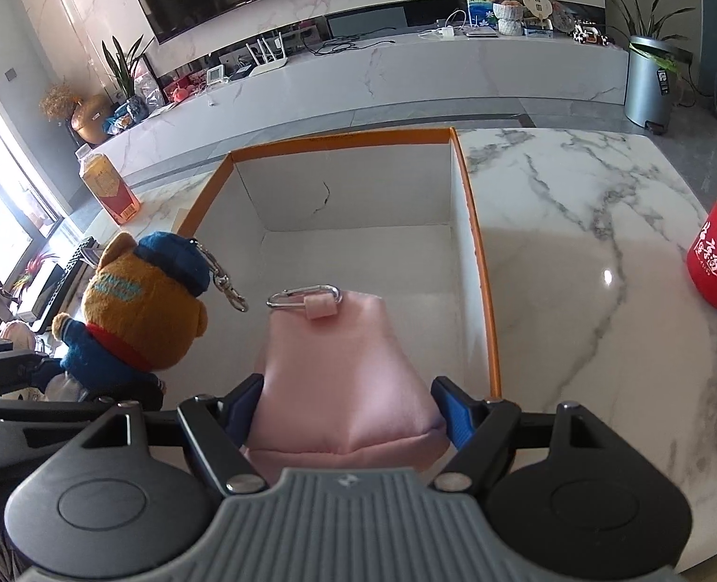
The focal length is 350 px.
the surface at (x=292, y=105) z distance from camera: 157cm
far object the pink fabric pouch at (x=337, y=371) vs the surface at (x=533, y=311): the surface at (x=533, y=311)
